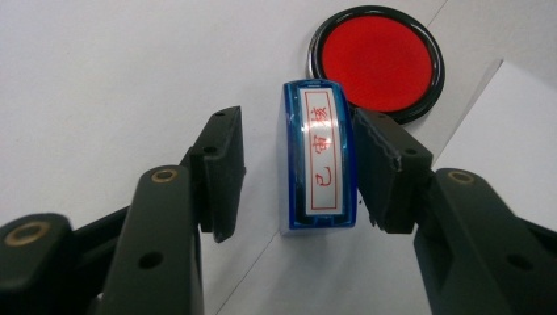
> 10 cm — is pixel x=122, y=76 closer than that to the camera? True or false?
False
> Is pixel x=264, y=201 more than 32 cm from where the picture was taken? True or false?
False
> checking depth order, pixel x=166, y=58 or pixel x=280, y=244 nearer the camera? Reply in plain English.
In this photo, of pixel x=166, y=58 and pixel x=280, y=244, the one closer to the camera is pixel x=280, y=244.
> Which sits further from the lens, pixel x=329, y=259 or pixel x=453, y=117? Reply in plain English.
Measured from the camera, the farther of pixel x=453, y=117 and pixel x=329, y=259 is pixel x=453, y=117.
